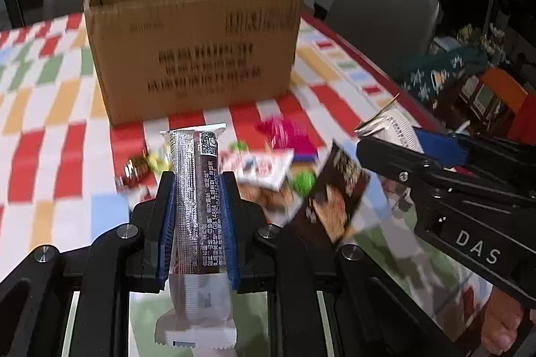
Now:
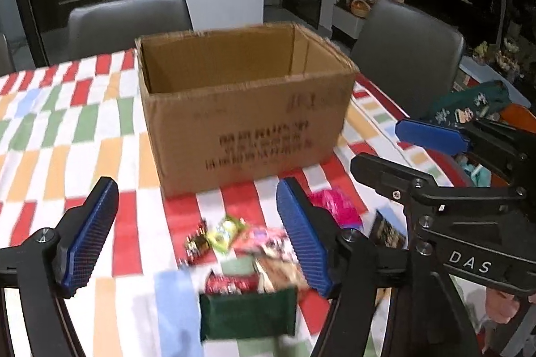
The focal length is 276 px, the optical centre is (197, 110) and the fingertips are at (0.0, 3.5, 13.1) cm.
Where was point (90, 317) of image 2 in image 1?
[27, 241]
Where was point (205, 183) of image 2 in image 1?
[151, 109]
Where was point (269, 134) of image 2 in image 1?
[210, 55]
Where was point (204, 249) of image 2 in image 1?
[142, 171]
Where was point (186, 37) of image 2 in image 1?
out of view
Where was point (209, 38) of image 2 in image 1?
out of view
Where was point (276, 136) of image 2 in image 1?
[218, 57]
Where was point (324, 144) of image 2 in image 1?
[274, 75]
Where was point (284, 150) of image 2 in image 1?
[230, 77]
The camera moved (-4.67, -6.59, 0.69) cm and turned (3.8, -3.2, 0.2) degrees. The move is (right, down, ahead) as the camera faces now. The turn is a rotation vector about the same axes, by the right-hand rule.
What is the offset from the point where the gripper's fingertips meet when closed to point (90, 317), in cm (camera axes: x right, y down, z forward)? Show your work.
Match in image 1: (27, 241)
Lens distortion: too large to triangulate
Estimated depth ≈ 20.3 cm
Right of the camera ≈ -10.7 cm
Down from the camera ≈ 20.9 cm
Offset = (right, down, depth) - fingertips = (-10.7, 20.9, 20.3) - (0.0, 3.5, 13.1) = (-10.7, 17.4, 7.2) cm
Between the fingers? no
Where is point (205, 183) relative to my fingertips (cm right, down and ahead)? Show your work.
Match in image 1: (151, 109)
Lens distortion: small
With the camera's turn undone = (151, 109) rotated by (-3.8, 3.2, -0.2) degrees = (167, 127)
Disparity in y = 127 - 183 = -56 px
Pixels from centre = 127 - 110 = 17 px
Depth = (focal length * move down - pixels from centre * move ahead) / disparity = (276 * (-6.59) - 17 * 0.69) / (-56) = (-1818.84 - 11.73) / (-56) = -1830.57 / (-56) = 32.7 cm
Right of the camera ≈ 1.0 cm
Down from the camera ≈ 8.9 cm
Offset = (right, down, depth) - fingertips = (1.0, 8.9, 32.7) - (0.0, 3.5, 13.1) = (1.0, 5.4, 19.6) cm
Between the fingers? no
